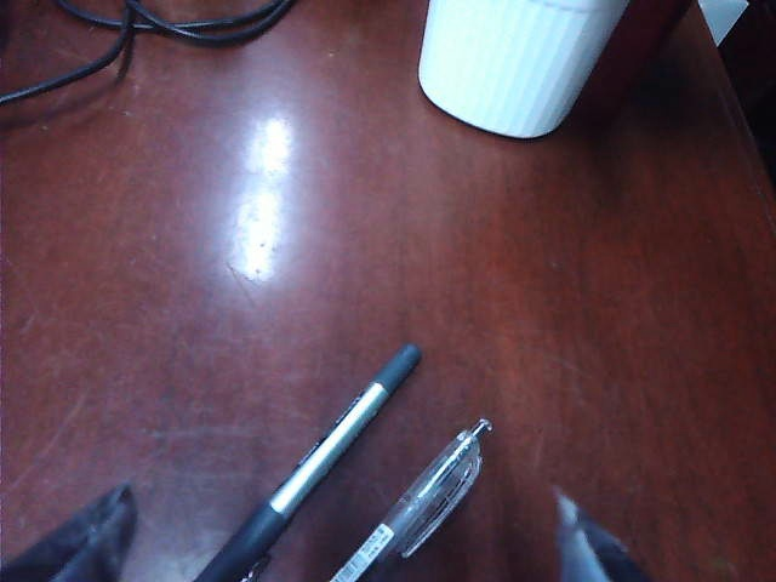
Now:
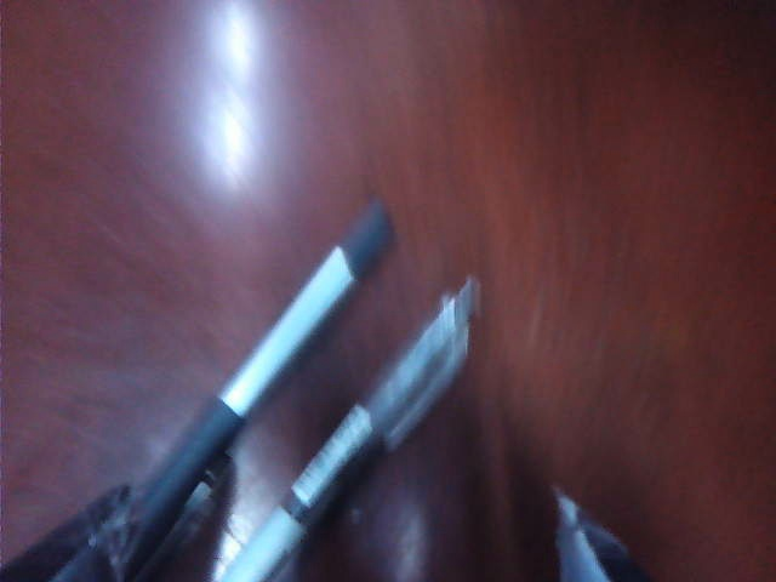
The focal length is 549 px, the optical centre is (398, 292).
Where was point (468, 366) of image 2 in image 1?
[481, 492]
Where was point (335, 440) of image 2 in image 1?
[362, 553]
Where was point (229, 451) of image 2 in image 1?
[271, 551]
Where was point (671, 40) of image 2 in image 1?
[658, 220]
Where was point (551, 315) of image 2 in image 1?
[553, 451]
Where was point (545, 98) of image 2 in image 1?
[551, 263]
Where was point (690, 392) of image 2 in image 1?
[675, 531]
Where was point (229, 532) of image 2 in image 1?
out of view
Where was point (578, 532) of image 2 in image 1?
on the gripper
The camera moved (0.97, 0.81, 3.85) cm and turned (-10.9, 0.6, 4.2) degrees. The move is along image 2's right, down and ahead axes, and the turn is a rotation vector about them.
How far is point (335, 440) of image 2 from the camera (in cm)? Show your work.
Match in image 1: (362, 553)
Lens distortion: small
Without the rotation = (362, 553) rotated by (10.9, -0.6, -4.2) degrees = (373, 436)
Shift in x = 373 - 335 = 38 px
Pixels from centre = 373 - 398 = -25 px
Depth = (focal length * move right - pixels from centre * move ahead) / shift = (549 * 0.97 - (-25) * 3.85) / 38 = (532.53 - (-96.25)) / 38 = 628.78 / 38 = 16.5 cm
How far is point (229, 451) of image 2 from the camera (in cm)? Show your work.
Match in image 1: (271, 551)
Lens distortion: small
Without the rotation = (271, 551) rotated by (10.9, -0.6, -4.2) degrees = (288, 441)
Shift in x = 288 - 229 = 59 px
Pixels from centre = 288 - 398 = -110 px
Depth = (focal length * move right - pixels from centre * move ahead) / shift = (549 * 0.97 - (-110) * 3.85) / 59 = (532.53 - (-423.5)) / 59 = 956.03 / 59 = 16.2 cm
